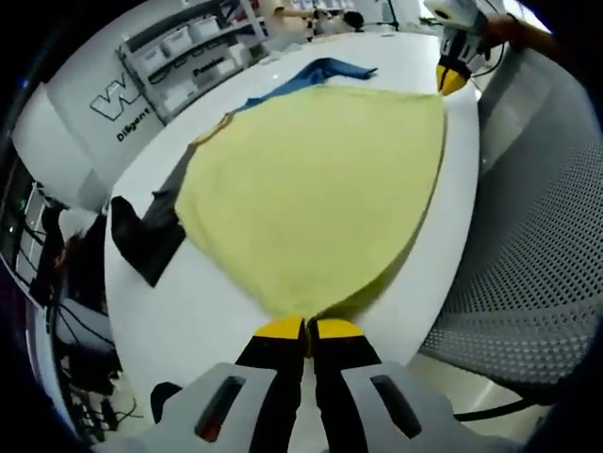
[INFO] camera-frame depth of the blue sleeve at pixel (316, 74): 36.6 centimeters
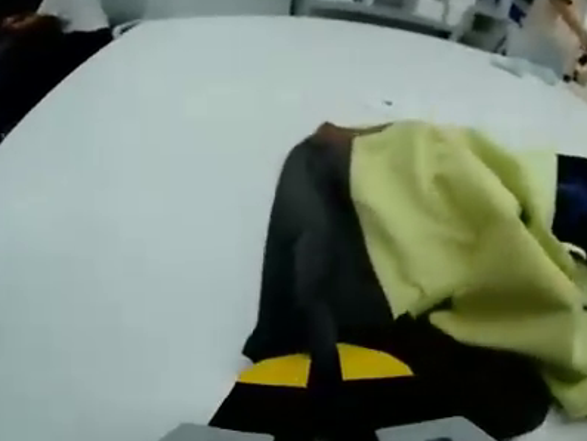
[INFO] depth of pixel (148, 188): 21.6 centimeters
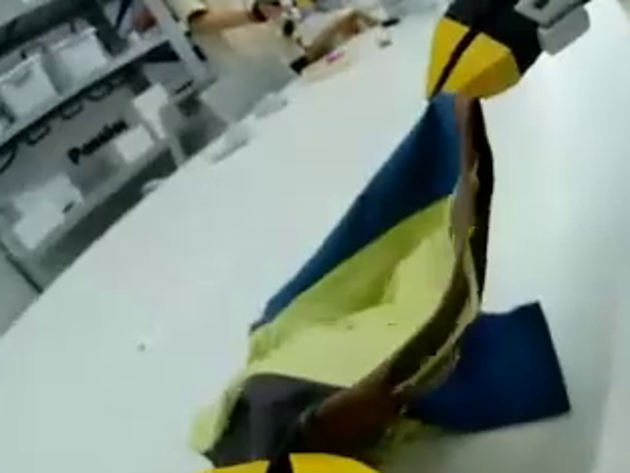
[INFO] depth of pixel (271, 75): 154.4 centimeters
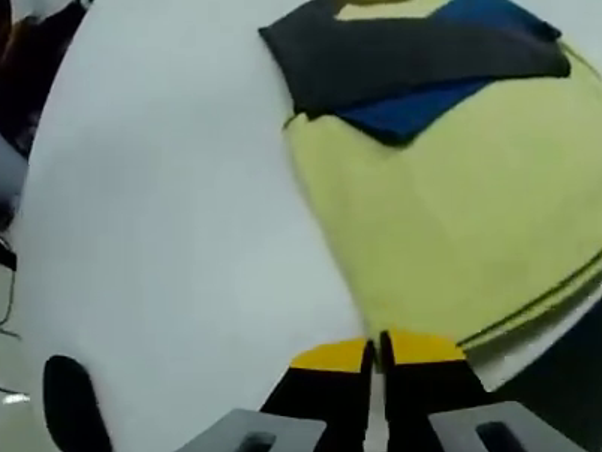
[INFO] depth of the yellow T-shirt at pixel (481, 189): 19.8 centimeters
